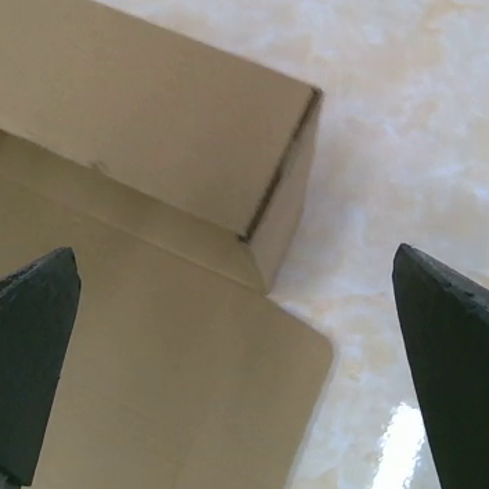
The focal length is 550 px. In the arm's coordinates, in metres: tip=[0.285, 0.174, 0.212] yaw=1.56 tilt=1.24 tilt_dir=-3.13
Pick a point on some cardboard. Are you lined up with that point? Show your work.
Cardboard: at (184, 121)
Going straight down, the gripper lands at: (257, 332)
Gap right in the image: about -0.021 m
Gap up in the image: about 0.054 m
Image right, in the arm's axes = (cos(yaw), sin(yaw)) = (cos(1.56), sin(1.56)) = (0.011, 1.000)
Image up, in the arm's axes = (-sin(yaw), cos(yaw)) = (-1.000, 0.011)
Move = gap right * image right + gap up * image up = -0.021 * (0.011, 1.000) + 0.054 * (-1.000, 0.011) = (-0.054, -0.020) m
Target = tip + move = (0.285, 0.174) + (-0.054, -0.020) = (0.231, 0.154) m
Distance to move = sqrt((-0.054)^2 + (-0.020)^2) = 0.058 m
Lined up (within 0.02 m)? 0.058 >= 0.02, so no
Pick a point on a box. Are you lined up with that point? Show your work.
Box: at (110, 137)
Going straight down, the gripper lands at: (257, 332)
Gap right in the image: about -0.047 m
Gap up in the image: about 0.049 m
Image right, in the arm's axes = (cos(yaw), sin(yaw)) = (cos(1.56), sin(1.56)) = (0.011, 1.000)
Image up, in the arm's axes = (-sin(yaw), cos(yaw)) = (-1.000, 0.011)
Move = gap right * image right + gap up * image up = -0.047 * (0.011, 1.000) + 0.049 * (-1.000, 0.011) = (-0.050, -0.046) m
Target = tip + move = (0.285, 0.174) + (-0.050, -0.046) = (0.235, 0.128) m
Distance to move = sqrt((-0.050)^2 + (-0.046)^2) = 0.068 m
Lined up (within 0.02 m)? 0.068 >= 0.02, so no
